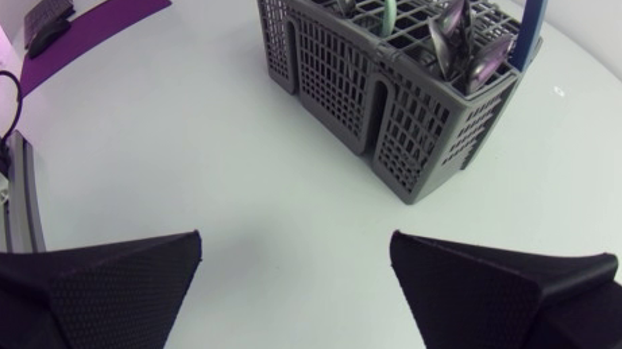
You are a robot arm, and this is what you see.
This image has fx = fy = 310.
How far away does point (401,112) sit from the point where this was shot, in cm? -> 18.9 centimetres
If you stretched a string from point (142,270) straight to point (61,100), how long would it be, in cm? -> 43.1 centimetres
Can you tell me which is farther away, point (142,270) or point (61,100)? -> Point (61,100)
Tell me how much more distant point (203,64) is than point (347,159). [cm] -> 8.1 centimetres
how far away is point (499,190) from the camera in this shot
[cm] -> 24.3 centimetres
